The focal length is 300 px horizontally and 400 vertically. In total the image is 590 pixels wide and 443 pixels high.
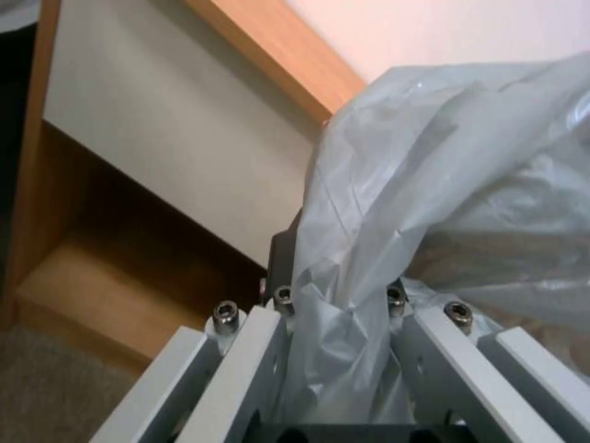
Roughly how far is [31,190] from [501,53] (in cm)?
74.2

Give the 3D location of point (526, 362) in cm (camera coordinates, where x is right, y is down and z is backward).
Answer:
(5.7, 2.6, -7.2)

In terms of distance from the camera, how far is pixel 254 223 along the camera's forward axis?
32.5cm

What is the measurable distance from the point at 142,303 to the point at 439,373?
0.501 m

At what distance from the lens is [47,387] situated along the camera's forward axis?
0.406 metres

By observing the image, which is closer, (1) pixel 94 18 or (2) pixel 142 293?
(1) pixel 94 18

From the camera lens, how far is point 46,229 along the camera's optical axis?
15.57 inches

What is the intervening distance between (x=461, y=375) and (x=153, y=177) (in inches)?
11.93

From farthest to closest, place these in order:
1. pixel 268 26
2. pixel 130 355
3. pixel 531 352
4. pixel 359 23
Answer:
pixel 359 23 → pixel 130 355 → pixel 268 26 → pixel 531 352

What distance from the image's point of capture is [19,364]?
0.401 meters

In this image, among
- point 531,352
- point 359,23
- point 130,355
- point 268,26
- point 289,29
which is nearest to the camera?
point 531,352

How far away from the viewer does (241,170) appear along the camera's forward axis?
11.75 inches

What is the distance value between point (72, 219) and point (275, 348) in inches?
20.33

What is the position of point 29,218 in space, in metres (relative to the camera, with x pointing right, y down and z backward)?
(-0.304, -0.003, -0.340)

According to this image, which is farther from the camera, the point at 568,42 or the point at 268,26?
the point at 568,42

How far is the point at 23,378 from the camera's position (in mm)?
396

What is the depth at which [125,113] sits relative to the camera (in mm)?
277

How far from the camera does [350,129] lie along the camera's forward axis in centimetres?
10.3

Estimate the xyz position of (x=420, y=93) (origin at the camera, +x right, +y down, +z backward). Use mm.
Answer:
(43, -33, -103)

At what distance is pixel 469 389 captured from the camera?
67 mm

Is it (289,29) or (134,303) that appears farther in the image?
(134,303)

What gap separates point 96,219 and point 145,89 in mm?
334

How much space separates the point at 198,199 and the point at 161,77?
95 millimetres
